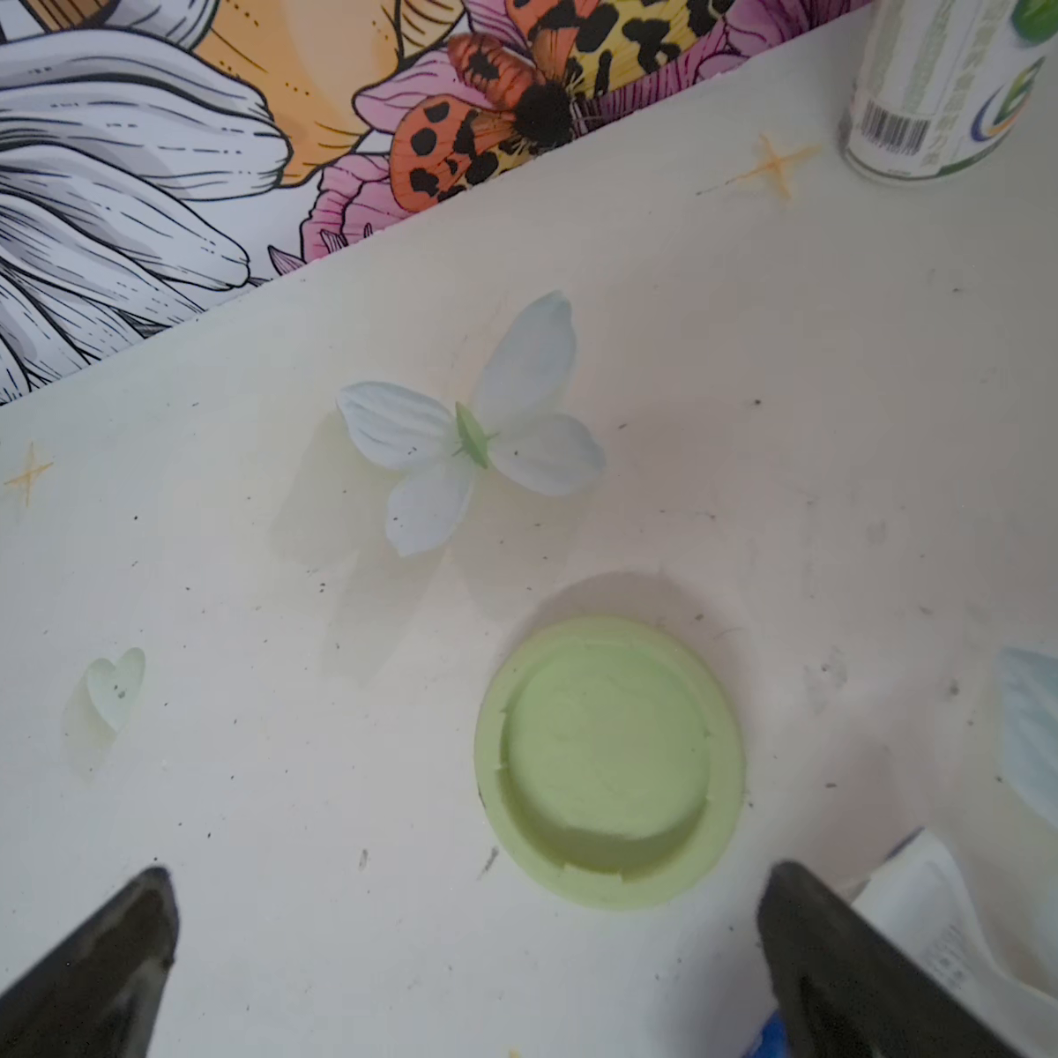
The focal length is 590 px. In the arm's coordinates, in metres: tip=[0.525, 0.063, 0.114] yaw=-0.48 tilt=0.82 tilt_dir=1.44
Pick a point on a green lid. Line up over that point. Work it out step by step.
Green lid: at (609, 743)
Going straight down, the gripper lands at: (579, 821)
Error right in the image ≈ 0.010 m
Error up in the image ≈ 0.022 m
Image right, in the arm's axes = (cos(yaw), sin(yaw)) = (cos(-0.48), sin(-0.48)) = (0.887, -0.462)
Image up, in the arm's axes = (-sin(yaw), cos(yaw)) = (0.462, 0.887)
Move = error right × image right + error up × image up = 0.010 × (0.887, -0.462) + 0.022 × (0.462, 0.887) = (0.019, 0.015) m
Goal = tip + move = (0.525, 0.063) + (0.019, 0.015) = (0.544, 0.078) m
Distance to move = √(0.019² + 0.015²) = 0.024 m
Lined up already (within 0.02 m)? 0.024 ≥ 0.02, so no
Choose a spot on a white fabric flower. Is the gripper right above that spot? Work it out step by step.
White fabric flower: at (503, 431)
Going straight down, the gripper lands at: (579, 821)
Error right in the image ≈ -0.024 m
Error up in the image ≈ 0.130 m
Image right, in the arm's axes = (cos(yaw), sin(yaw)) = (cos(-0.48), sin(-0.48)) = (0.887, -0.462)
Image up, in the arm's axes = (-sin(yaw), cos(yaw)) = (0.462, 0.887)
Move = error right × image right + error up × image up = -0.024 × (0.887, -0.462) + 0.130 × (0.462, 0.887) = (0.039, 0.126) m
Goal = tip + move = (0.525, 0.063) + (0.039, 0.126) = (0.564, 0.189) m
Distance to move = √(0.039² + 0.126²) = 0.132 m
Lined up (within 0.02 m)? 0.132 ≥ 0.02, so no
